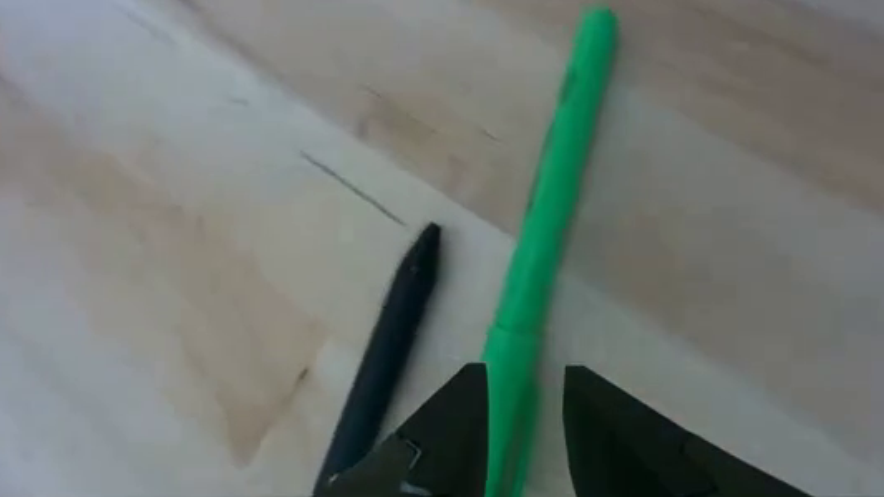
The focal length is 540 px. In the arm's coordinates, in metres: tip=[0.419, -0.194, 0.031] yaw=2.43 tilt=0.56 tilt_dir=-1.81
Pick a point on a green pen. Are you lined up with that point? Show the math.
Green pen: pixel (514, 335)
Where the gripper would land: (532, 387)
Gap right in the picture: about -0.004 m
Gap up in the picture: about 0.011 m
Picture right, in the arm's axes = (cos(yaw), sin(yaw)) = (cos(2.43), sin(2.43)) = (-0.757, 0.653)
Picture up, in the arm's axes = (-sin(yaw), cos(yaw)) = (-0.653, -0.757)
Move = gap right * picture right + gap up * picture up = -0.004 * (-0.757, 0.653) + 0.011 * (-0.653, -0.757) = (-0.004, -0.011) m
Target = tip + move = (0.419, -0.194) + (-0.004, -0.011) = (0.415, -0.205) m
Length of the move = sqrt((-0.004)^2 + (-0.011)^2) = 0.012 m
Lined up (within 0.02 m)? 0.012 < 0.02, so yes
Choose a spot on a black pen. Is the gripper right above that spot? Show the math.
Black pen: pixel (385, 355)
Where the gripper would land: (532, 387)
Gap right in the picture: about -0.034 m
Gap up in the picture: about 0.007 m
Picture right, in the arm's axes = (cos(yaw), sin(yaw)) = (cos(2.43), sin(2.43)) = (-0.757, 0.653)
Picture up, in the arm's axes = (-sin(yaw), cos(yaw)) = (-0.653, -0.757)
Move = gap right * picture right + gap up * picture up = -0.034 * (-0.757, 0.653) + 0.007 * (-0.653, -0.757) = (0.021, -0.028) m
Target = tip + move = (0.419, -0.194) + (0.021, -0.028) = (0.440, -0.222) m
Length of the move = sqrt(0.021^2 + (-0.028)^2) = 0.035 m
Lined up (within 0.02 m)? 0.035 >= 0.02, so no
